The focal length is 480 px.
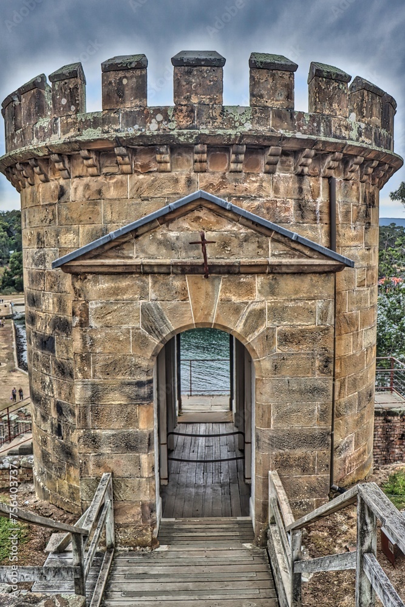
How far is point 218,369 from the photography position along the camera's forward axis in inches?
1124

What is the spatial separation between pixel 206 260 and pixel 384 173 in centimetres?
337

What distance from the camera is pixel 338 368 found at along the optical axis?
247 inches

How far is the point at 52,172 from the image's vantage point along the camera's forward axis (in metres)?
6.05

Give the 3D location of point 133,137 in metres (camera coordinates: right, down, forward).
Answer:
(-0.76, -1.83, 5.25)

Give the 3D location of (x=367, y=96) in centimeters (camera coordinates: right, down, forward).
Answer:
(212, -267, 612)

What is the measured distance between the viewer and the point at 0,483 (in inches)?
300

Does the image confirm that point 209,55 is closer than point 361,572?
No

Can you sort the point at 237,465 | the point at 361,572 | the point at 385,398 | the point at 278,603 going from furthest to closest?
the point at 385,398 > the point at 237,465 > the point at 278,603 > the point at 361,572

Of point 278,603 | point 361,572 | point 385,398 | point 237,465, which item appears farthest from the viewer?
point 385,398

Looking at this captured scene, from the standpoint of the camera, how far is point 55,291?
246 inches

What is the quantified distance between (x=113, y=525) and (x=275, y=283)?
343 centimetres

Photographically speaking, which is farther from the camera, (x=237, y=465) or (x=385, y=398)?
(x=385, y=398)

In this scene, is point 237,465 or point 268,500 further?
point 237,465

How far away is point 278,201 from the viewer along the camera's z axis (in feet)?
18.7

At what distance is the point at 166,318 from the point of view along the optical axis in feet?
17.9

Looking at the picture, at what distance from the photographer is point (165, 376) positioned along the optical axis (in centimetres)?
768

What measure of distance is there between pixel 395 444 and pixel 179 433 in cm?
460

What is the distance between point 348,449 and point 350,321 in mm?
1748

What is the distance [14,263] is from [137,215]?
152 ft

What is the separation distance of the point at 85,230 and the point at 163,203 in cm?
107

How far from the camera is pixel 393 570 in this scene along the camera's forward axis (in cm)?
517

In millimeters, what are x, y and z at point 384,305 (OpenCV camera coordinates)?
(6483, 54, 16969)
